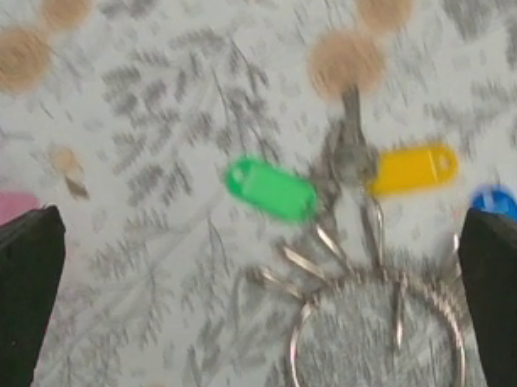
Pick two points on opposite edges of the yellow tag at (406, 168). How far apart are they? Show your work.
Physical size: about 4.0 cm
Opposite edges: (378, 174), (456, 160)
Apparent size = sqrt((456 - 378)^2 + (174 - 160)^2) = 79 px
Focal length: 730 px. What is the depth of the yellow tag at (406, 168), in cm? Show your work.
Distance from the camera = focal length * physical size / apparent size = 730 * 4.0 / 79 = 37.0 cm
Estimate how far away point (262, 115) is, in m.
0.381
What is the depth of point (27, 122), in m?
0.393
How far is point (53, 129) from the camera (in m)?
0.391
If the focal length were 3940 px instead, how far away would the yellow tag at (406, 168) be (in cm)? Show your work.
Distance from the camera = focal length * physical size / apparent size = 3940 * 4.0 / 79 = 199.5 cm
